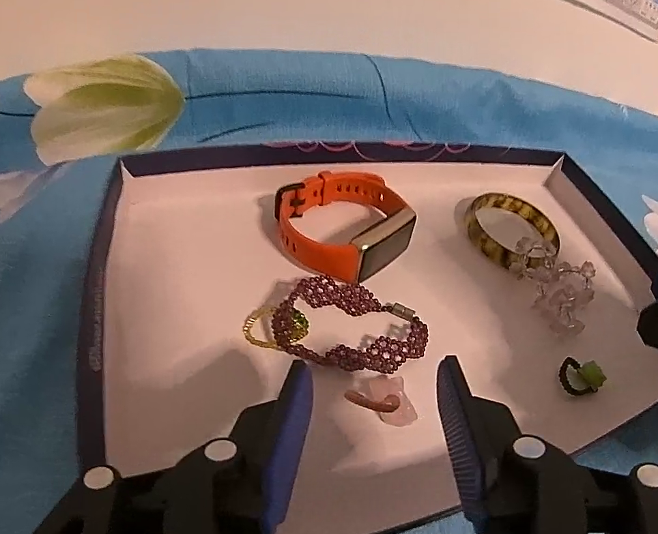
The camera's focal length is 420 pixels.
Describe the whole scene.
A shallow white box with dark edges sits on a blue floral cloth and holds several pieces of jewelry. Inside are an orange-strapped watch or fitness band, a purple beaded bracelet, a patterned bangle and some small ring-like pieces. Two dark gripper fingers reach in from the bottom of the view.

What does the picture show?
A robot gripper is held over a white box containing an orange wristband and assorted jewelry.

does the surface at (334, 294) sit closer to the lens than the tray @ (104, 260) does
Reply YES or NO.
NO

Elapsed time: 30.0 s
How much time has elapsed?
The elapsed time is 30.0 s.

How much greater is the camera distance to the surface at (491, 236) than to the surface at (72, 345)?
around 3.2 in

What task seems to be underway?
Picking up jewelry from a box

